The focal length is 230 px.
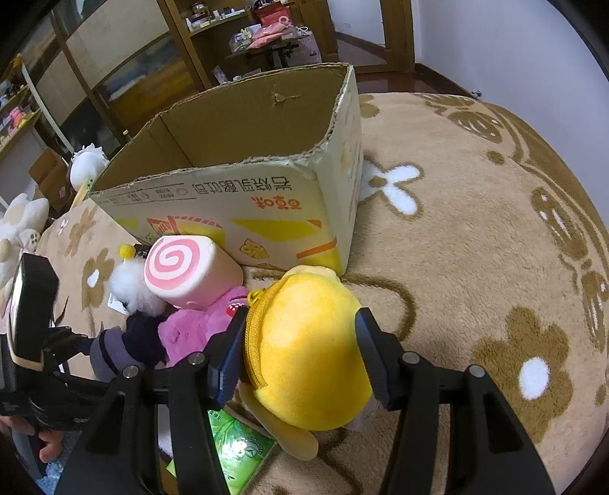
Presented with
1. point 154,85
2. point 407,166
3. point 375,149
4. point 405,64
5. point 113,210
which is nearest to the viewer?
point 113,210

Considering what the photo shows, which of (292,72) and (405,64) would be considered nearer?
(292,72)

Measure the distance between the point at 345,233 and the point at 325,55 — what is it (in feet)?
6.09

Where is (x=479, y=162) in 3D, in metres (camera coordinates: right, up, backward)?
(0.192, 0.099, -0.191)

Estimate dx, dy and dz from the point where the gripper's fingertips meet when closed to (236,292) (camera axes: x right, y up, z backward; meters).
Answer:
(-0.052, 0.007, -0.042)

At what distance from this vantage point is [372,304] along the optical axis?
0.16m

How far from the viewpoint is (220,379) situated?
0.215 ft

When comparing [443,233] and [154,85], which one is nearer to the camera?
[443,233]

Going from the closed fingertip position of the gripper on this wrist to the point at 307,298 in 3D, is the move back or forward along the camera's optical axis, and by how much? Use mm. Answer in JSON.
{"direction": "back", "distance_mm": 23}

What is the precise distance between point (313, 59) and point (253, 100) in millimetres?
1316

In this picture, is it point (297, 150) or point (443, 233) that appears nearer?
point (443, 233)

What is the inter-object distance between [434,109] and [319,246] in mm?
307

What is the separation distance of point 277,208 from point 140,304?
143mm

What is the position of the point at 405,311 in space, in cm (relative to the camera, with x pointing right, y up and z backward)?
(7.0, -4.0, -14.9)

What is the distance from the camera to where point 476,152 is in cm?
19.9

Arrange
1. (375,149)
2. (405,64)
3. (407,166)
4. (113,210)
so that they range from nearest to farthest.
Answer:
(113,210) < (407,166) < (375,149) < (405,64)

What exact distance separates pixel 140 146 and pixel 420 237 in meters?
0.31

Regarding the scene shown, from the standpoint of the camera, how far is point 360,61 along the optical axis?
4.503 feet

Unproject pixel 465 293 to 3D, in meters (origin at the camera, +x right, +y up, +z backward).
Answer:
(0.120, -0.030, -0.142)

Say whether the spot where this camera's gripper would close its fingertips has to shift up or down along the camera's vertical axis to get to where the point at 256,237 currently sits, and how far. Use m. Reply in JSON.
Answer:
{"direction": "up", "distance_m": 0.047}

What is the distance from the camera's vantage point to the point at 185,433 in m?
0.04

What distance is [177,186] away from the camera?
0.12 meters

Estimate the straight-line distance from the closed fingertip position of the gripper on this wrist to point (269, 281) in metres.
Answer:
0.07

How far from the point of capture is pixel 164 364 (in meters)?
0.17

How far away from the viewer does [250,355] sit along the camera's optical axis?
0.09m

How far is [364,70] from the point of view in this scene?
1426 mm

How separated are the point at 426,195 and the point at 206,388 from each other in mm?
214
